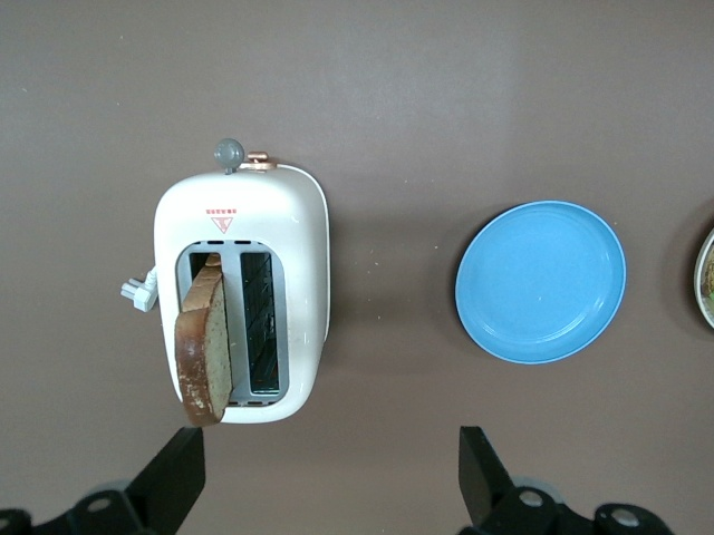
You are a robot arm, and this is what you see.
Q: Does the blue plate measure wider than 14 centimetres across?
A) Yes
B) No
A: A
